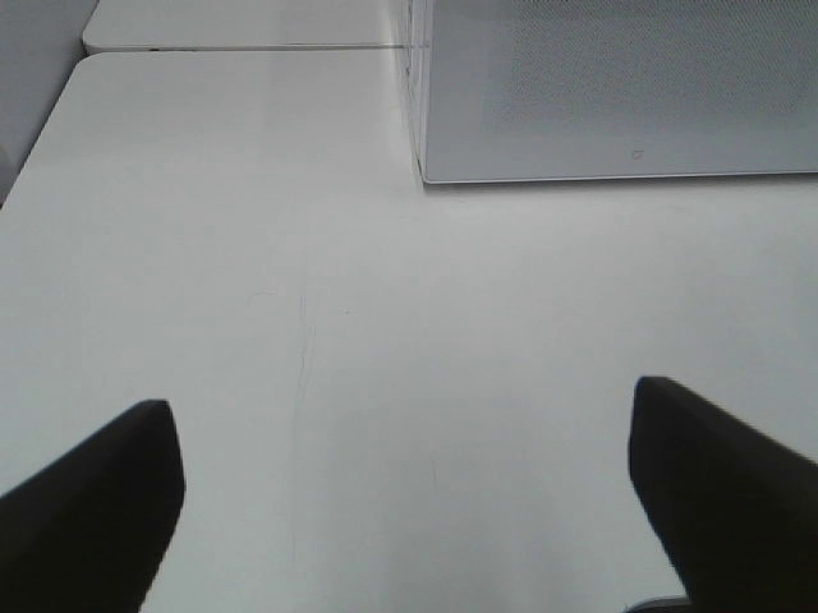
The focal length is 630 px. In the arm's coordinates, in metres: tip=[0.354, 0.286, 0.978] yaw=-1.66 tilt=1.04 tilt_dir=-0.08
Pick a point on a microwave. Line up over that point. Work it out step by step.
Microwave: pixel (532, 90)
Spot straight below the gripper: below the image
Offset right in the image ≈ 0.093 m
Offset up in the image ≈ 0.346 m
Image right, in the arm's axes = (cos(yaw), sin(yaw)) = (cos(-1.66), sin(-1.66)) = (-0.089, -0.996)
Image up, in the arm's axes = (-sin(yaw), cos(yaw)) = (0.996, -0.089)
Move = offset right · image right + offset up · image up = 0.093 · (-0.089, -0.996) + 0.346 · (0.996, -0.089) = (0.336, -0.123) m
Goal = tip + move = (0.354, 0.286) + (0.336, -0.123) = (0.690, 0.163) m
Distance to move = √(0.336² + (-0.123)²) = 0.358 m
Lined up already (within 0.02 m)? 0.358 ≥ 0.02, so no
